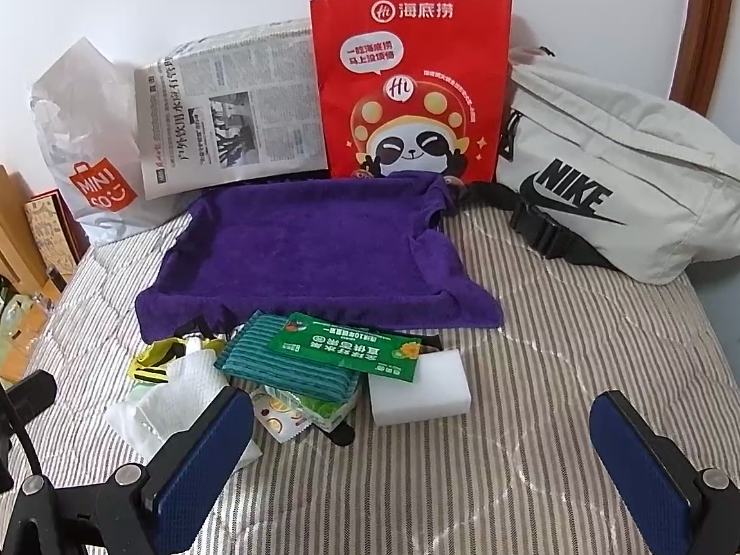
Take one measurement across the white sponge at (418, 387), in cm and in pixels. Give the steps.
True size ~ 8.0 cm
Opposite edges: (369, 396), (467, 380)
Size in the image = sqrt((467 - 369)**2 + (396 - 380)**2) = 99 px
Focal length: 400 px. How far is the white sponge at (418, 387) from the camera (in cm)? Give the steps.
Depth = focal length * true size / size in the image = 400 * 8.0 / 99 = 32.3 cm
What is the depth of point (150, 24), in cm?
39.9
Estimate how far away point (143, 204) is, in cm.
46.4
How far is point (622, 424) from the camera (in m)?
0.09
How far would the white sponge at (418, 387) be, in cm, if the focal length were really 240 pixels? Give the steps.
Depth = focal length * true size / size in the image = 240 * 8.0 / 99 = 19.4 cm
